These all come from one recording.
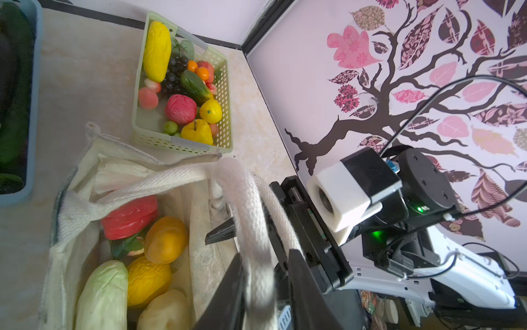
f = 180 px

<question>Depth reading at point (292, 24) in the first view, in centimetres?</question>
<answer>approximately 69 cm</answer>
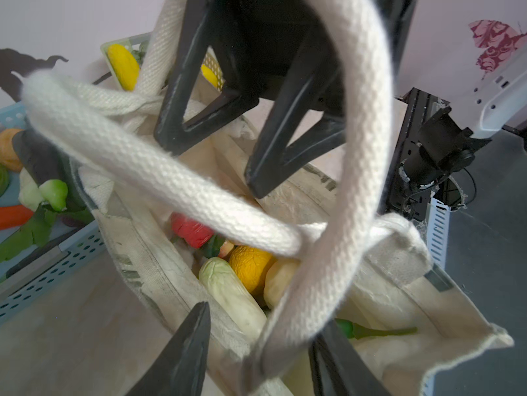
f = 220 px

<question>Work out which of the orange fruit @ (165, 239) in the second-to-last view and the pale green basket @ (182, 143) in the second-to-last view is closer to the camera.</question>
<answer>the orange fruit</answer>
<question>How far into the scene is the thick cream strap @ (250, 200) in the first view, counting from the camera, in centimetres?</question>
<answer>approximately 9 cm</answer>
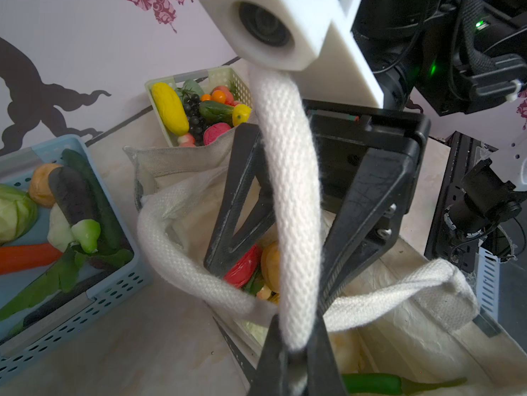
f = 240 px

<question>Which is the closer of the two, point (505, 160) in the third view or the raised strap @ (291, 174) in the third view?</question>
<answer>the raised strap @ (291, 174) in the third view</answer>
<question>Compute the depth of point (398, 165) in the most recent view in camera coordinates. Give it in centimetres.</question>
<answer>approximately 9 cm</answer>
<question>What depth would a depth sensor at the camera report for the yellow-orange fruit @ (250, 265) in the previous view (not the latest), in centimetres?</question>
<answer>approximately 30 cm</answer>
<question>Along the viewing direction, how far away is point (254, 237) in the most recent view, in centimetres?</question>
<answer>approximately 15 cm</answer>
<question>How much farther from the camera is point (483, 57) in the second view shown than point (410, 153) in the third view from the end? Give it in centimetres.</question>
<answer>35 cm</answer>
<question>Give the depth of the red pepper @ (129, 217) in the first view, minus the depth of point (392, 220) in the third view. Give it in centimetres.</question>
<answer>16 cm</answer>
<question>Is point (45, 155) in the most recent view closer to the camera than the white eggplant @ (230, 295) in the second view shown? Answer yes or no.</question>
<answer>no</answer>
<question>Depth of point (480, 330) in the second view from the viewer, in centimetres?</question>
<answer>approximately 14 cm</answer>
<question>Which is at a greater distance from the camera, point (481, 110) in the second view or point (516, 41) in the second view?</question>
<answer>point (516, 41) in the second view</answer>
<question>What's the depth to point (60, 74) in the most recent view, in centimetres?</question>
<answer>approximately 52 cm</answer>
